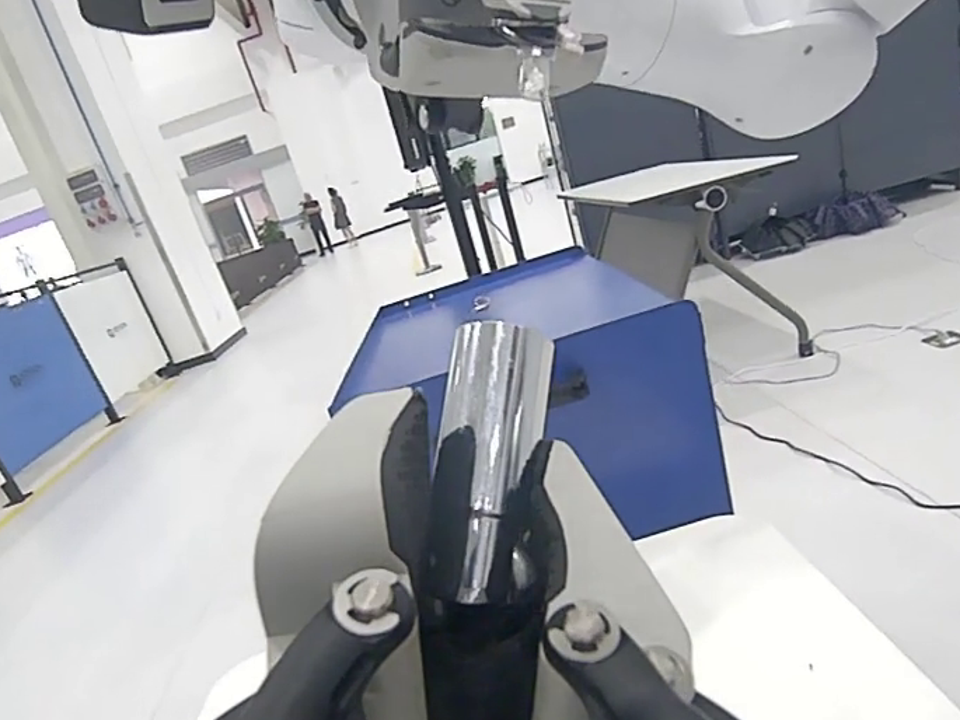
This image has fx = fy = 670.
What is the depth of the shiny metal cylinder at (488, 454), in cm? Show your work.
Actual size ≈ 5.0 cm
Endpoints: (469, 602), (506, 323)
Size in pixels = √((506 − 469)² + (602 − 323)²) = 281 px
Distance = focal length × actual size / size in pixels = 670 × 5.0 / 281 = 11.9 cm
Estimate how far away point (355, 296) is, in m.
6.380
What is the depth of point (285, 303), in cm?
719.9
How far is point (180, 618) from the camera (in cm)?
214.0
